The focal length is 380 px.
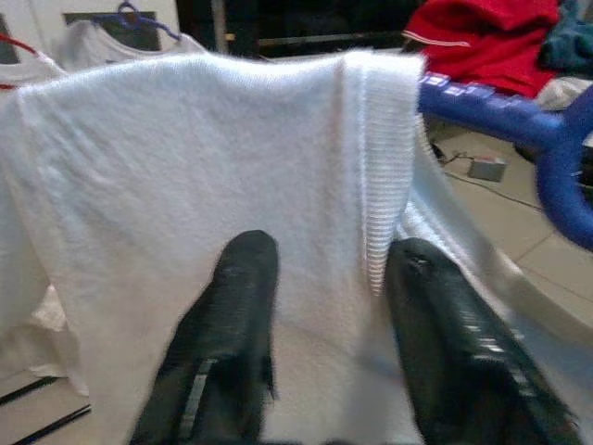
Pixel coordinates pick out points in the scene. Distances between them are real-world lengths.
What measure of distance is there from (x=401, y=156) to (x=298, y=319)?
0.06 meters

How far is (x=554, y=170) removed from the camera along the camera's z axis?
0.09 metres

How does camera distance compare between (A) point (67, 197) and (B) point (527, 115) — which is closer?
(B) point (527, 115)

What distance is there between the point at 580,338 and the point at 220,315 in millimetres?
94

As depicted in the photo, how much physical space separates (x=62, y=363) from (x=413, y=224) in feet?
3.30

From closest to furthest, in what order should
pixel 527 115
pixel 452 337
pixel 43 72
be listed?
pixel 452 337
pixel 527 115
pixel 43 72

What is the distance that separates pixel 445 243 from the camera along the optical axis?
0.10 m

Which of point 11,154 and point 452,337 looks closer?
point 452,337

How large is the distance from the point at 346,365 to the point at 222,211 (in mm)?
59

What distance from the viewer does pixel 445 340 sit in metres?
0.07

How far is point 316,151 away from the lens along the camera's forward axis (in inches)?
3.75

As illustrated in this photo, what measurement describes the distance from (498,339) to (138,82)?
10.6 centimetres

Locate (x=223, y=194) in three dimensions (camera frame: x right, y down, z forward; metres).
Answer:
(-0.022, -0.008, 0.112)

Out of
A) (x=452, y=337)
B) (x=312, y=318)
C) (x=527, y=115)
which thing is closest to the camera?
(x=452, y=337)

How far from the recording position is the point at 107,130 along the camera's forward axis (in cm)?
11.0

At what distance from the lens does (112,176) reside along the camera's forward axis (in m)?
0.12

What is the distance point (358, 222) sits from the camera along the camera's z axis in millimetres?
96

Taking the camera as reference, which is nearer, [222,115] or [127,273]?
[222,115]

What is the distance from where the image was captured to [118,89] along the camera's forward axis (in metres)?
0.11

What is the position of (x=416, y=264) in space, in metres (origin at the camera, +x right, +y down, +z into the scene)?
(0.025, 0.009, 0.081)

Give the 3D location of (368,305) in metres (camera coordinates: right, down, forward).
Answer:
(0.018, 0.022, 0.101)

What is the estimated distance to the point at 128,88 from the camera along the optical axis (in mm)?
105

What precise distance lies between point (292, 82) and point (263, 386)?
2.69 inches
